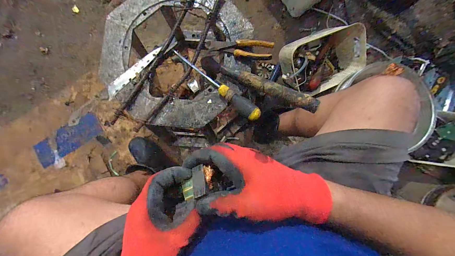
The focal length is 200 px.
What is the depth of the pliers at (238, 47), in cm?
50.3
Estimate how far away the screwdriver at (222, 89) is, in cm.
50.4
